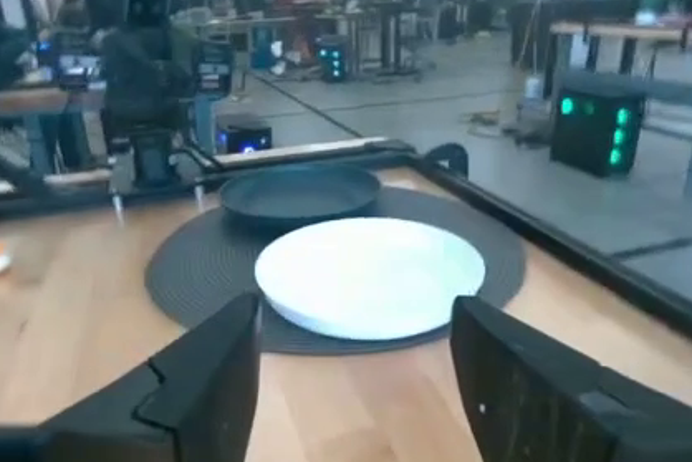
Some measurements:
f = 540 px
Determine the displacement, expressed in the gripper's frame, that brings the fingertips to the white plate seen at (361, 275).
30 millimeters to the right, 144 millimeters down, 345 millimeters forward

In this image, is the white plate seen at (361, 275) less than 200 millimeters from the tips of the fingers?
No

